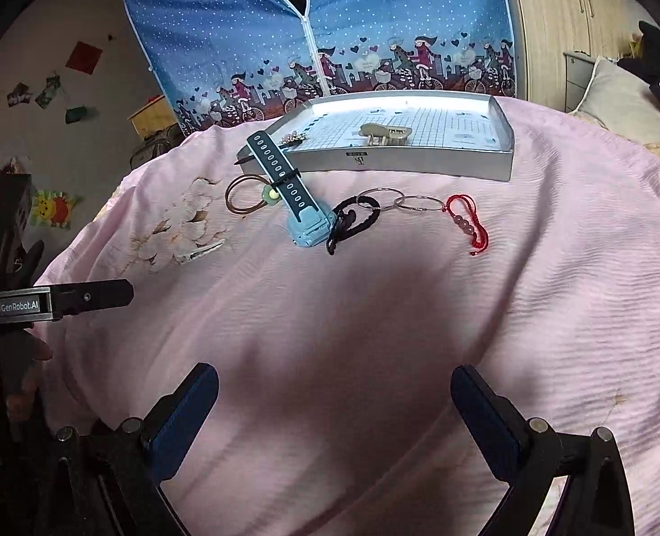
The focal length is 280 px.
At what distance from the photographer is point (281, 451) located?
0.114m

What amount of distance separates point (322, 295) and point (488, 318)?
0.106 meters

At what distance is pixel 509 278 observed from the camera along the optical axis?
15.4 cm

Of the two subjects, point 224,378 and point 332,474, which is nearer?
point 332,474

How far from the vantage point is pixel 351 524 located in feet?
0.260

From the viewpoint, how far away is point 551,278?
13.6cm

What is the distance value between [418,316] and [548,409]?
0.093 metres

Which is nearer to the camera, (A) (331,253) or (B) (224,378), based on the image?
(B) (224,378)

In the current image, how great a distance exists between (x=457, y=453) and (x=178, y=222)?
1.195ft

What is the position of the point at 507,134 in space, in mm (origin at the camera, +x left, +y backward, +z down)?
(-208, -251, -163)

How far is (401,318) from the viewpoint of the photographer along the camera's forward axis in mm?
157

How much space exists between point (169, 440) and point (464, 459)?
11.4 centimetres

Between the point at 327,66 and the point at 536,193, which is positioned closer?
the point at 536,193

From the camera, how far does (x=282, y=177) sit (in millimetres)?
202

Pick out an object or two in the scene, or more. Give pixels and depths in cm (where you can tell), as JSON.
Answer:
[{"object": "black cord bracelet", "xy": [352, 223]}, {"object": "blue patterned fabric wardrobe", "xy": [320, 40]}, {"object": "red string bracelet", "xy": [468, 221]}, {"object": "blue watch", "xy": [293, 198], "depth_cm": 20.9}, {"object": "grey shallow box", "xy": [429, 162], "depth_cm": 25.3}, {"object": "pillow", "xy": [619, 94]}]

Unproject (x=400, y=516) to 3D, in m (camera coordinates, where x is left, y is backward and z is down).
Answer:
(-0.029, -0.077, 0.102)

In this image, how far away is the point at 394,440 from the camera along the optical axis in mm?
107

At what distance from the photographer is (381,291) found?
0.574 feet
